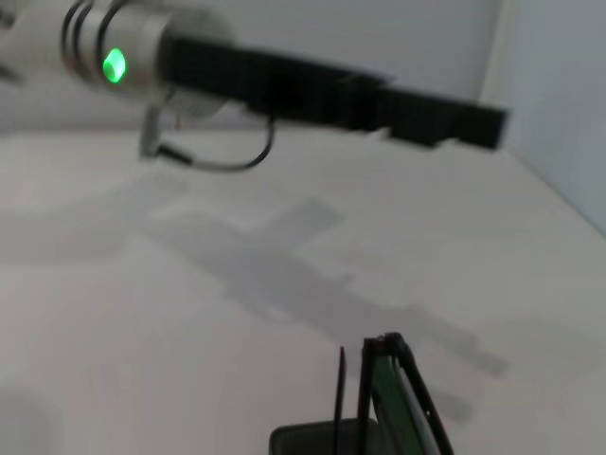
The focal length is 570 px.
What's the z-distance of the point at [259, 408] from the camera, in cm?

Close to 36.1 cm.

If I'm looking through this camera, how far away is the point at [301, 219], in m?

The camera is 0.538 m from the point at [301, 219].

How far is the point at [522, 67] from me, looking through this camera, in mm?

Roughly 681 mm from the viewpoint.

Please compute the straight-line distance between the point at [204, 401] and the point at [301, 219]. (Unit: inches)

About 8.7 in apart.

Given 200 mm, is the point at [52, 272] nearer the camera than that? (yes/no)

No

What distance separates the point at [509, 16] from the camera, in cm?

Maybe 69.1 cm.

